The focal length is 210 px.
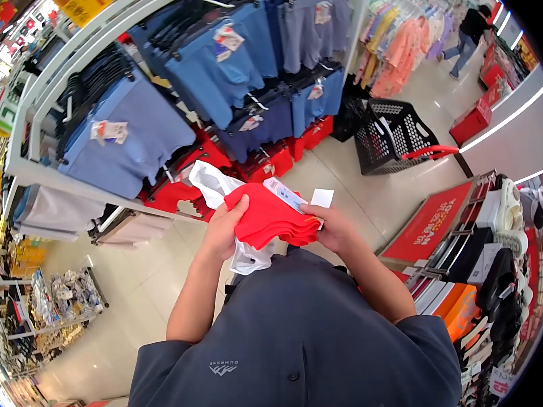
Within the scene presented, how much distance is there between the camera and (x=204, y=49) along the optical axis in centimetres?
37.3

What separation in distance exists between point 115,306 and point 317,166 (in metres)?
2.15

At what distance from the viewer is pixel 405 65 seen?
0.80 m

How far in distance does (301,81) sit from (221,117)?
0.36 m

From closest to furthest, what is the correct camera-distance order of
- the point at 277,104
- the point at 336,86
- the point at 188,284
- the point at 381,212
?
the point at 188,284
the point at 277,104
the point at 336,86
the point at 381,212

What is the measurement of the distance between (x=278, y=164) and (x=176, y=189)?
590mm

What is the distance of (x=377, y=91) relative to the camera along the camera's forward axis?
105.6cm

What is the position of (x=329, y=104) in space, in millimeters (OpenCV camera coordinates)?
(293, -482, 916)

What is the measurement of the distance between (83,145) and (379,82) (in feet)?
4.64

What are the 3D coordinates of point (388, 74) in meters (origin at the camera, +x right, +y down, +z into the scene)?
(0.684, -0.712, 0.873)

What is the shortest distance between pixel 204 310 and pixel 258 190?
246 mm

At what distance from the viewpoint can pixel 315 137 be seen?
49.01 inches

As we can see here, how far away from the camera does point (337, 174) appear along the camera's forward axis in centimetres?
154.7

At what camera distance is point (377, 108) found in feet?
3.73

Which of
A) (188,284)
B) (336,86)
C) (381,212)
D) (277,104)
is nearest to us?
(188,284)

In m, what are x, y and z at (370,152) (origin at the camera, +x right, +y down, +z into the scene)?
(0.643, -0.323, 1.218)

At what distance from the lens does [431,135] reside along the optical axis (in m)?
0.93

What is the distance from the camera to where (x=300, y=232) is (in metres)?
0.37

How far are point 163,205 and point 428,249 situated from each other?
4.008ft

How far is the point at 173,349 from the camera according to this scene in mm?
268

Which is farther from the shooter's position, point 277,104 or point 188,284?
point 277,104

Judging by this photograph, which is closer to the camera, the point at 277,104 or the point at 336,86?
the point at 277,104

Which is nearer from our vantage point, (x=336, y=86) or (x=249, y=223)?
(x=249, y=223)
